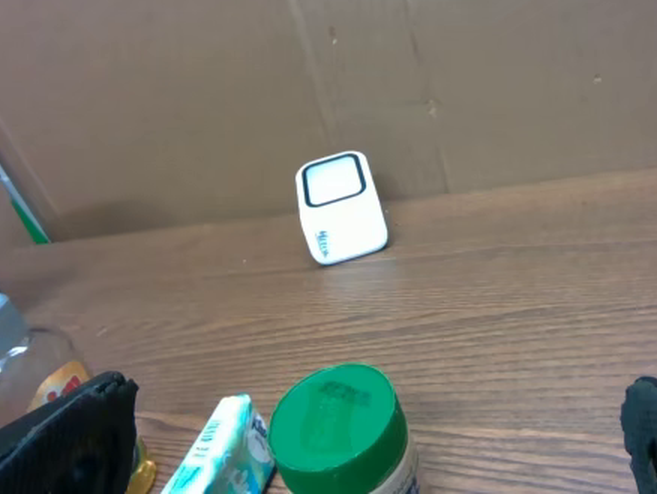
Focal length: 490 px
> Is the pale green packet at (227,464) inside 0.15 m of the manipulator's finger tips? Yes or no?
No
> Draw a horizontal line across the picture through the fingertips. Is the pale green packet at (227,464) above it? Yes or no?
No
